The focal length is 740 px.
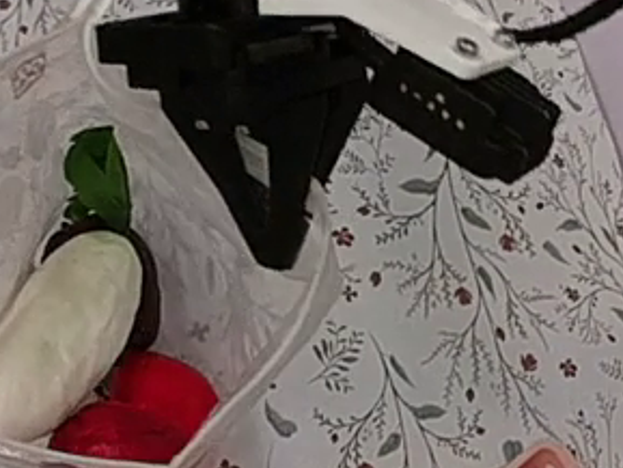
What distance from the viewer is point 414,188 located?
0.592 metres

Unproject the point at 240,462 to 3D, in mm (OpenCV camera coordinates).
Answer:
(-47, 141, 443)

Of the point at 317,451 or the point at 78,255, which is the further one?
the point at 317,451

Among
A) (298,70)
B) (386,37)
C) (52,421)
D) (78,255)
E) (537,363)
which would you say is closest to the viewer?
(386,37)

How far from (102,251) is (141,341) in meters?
0.063

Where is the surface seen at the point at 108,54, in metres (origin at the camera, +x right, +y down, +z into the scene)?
(-0.070, -0.060, 0.238)

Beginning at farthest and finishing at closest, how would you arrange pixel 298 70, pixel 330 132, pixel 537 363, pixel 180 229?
pixel 537 363 > pixel 180 229 > pixel 330 132 > pixel 298 70

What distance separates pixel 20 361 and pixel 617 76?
656mm

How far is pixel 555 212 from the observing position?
63.9 centimetres

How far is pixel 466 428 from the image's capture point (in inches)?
19.92

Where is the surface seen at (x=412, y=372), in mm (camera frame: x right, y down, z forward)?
(71, 98, 513)

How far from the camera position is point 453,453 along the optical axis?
0.493 metres

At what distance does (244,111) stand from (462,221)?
1.305 ft

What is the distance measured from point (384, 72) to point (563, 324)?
430 mm

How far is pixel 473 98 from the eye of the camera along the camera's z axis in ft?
0.642

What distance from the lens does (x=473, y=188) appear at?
616mm

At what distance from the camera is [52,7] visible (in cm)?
55.1

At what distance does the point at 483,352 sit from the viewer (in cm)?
54.2

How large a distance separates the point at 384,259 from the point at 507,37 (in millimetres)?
350

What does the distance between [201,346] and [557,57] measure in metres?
0.514

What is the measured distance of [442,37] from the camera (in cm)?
20.2

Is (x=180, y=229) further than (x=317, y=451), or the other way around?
(x=180, y=229)

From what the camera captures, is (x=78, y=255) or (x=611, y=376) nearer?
(x=78, y=255)
